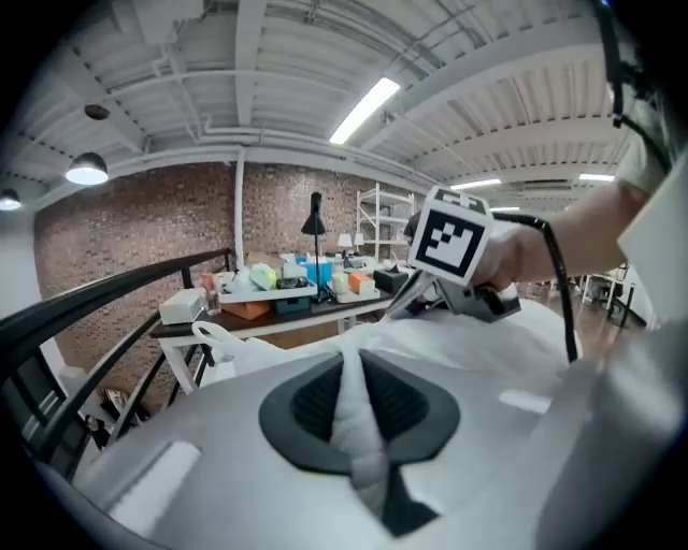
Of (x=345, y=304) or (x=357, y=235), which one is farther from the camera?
(x=357, y=235)

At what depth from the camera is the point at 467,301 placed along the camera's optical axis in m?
0.148

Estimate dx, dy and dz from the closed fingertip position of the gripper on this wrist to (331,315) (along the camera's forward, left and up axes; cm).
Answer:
(59.3, 8.2, -14.1)

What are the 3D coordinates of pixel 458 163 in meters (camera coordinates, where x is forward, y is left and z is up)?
(3.086, -2.670, 2.623)

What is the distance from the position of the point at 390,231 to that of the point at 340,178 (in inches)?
63.64

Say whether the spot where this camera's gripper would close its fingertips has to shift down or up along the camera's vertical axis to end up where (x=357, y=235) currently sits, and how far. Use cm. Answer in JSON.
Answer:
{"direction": "up", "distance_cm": 63.7}

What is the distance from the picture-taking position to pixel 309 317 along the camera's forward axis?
25.54 inches

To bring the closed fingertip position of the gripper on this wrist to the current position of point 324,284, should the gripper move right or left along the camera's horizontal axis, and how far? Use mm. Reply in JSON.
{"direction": "left", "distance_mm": 160}

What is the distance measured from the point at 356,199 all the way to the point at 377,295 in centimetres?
279.9

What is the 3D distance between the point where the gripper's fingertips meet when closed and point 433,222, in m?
0.119

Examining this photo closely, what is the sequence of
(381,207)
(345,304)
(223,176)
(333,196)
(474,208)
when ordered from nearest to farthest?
(474,208) < (345,304) < (223,176) < (333,196) < (381,207)

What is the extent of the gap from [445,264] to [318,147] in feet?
9.648

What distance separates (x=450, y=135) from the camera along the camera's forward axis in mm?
2142

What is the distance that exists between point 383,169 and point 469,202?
149.47 inches

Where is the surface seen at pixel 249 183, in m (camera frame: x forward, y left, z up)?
(2.188, 1.576, 1.416)

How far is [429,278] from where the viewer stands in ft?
0.557

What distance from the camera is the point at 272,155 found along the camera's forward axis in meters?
2.230

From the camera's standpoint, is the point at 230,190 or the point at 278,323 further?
the point at 230,190

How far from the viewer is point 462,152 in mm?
2307

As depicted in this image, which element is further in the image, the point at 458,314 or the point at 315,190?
the point at 315,190

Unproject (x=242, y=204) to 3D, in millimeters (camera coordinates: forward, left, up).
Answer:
(2199, 1671, 1055)

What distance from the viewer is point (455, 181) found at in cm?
396.3

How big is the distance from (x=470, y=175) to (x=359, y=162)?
326.3 cm

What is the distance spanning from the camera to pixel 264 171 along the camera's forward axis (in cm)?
226.2

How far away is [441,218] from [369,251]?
131.42 inches

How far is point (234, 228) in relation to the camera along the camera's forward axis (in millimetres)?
2215

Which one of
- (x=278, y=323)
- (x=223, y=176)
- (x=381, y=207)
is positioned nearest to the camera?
(x=278, y=323)
